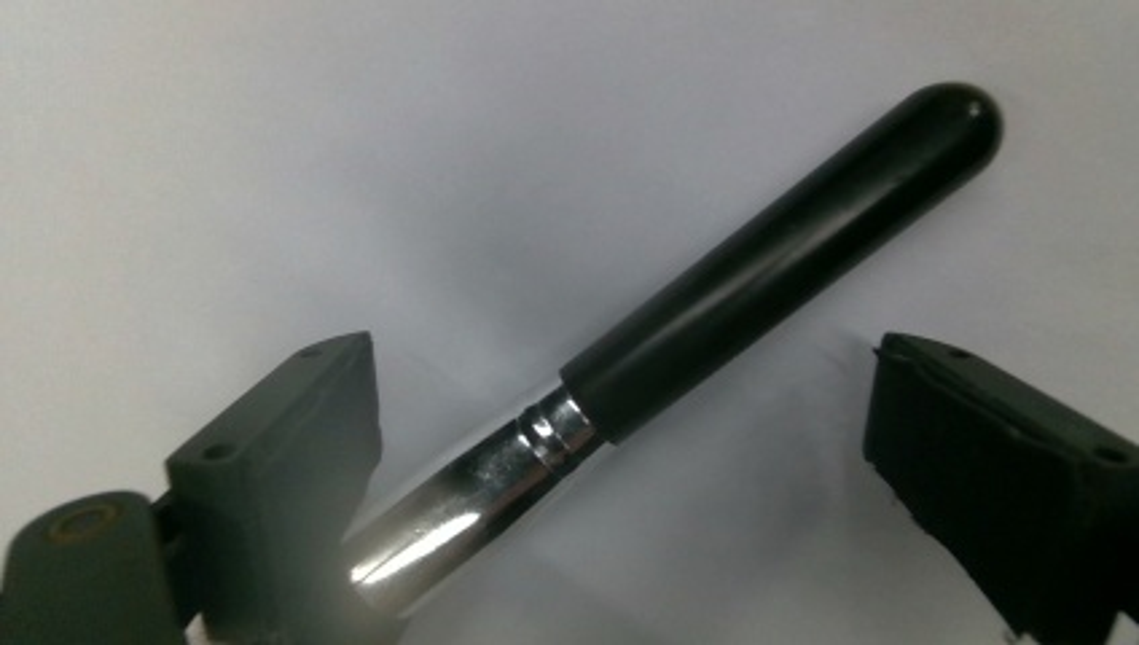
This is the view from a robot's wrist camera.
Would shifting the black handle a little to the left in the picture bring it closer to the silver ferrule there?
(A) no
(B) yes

B

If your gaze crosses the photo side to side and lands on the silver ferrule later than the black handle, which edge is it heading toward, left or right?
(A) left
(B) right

A

